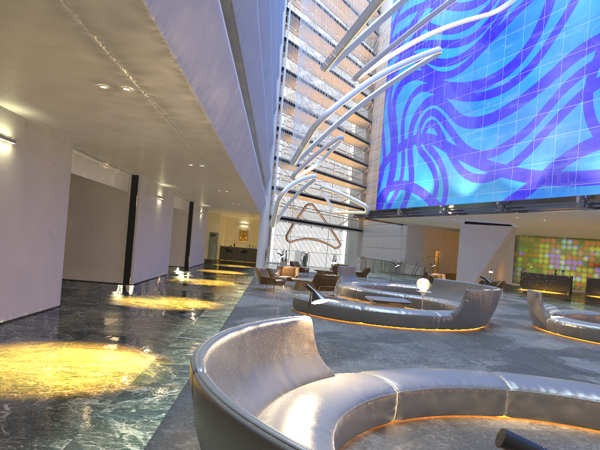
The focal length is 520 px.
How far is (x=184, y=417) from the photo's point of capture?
15.9 feet

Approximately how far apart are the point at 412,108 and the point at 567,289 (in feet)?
54.0

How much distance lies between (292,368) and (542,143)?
25564 millimetres

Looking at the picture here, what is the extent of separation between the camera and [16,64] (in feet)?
19.1

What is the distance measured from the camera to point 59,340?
769cm

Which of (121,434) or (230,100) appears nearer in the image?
(121,434)

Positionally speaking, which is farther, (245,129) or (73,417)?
(245,129)

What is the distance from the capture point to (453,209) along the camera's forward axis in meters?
30.3

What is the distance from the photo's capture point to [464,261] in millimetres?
34361

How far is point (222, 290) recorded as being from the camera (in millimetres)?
16727

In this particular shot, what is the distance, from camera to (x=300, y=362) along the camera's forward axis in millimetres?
4985

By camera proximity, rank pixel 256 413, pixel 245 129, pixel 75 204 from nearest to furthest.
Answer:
1. pixel 256 413
2. pixel 245 129
3. pixel 75 204

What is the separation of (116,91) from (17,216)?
140 inches

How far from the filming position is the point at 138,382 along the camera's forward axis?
5.86m

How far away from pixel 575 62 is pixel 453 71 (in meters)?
10.0

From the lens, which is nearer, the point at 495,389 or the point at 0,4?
the point at 0,4

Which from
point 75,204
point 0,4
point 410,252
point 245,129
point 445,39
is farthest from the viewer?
point 410,252

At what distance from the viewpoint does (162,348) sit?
7.67 m

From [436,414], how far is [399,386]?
59 centimetres

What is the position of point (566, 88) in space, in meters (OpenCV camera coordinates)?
(12.91, -7.47, 25.18)

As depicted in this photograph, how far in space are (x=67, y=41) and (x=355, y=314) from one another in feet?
27.5

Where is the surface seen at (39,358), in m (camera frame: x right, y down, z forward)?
(-3.29, 1.46, 6.57)

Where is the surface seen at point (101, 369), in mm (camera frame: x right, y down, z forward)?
(-2402, 1535, 6290)
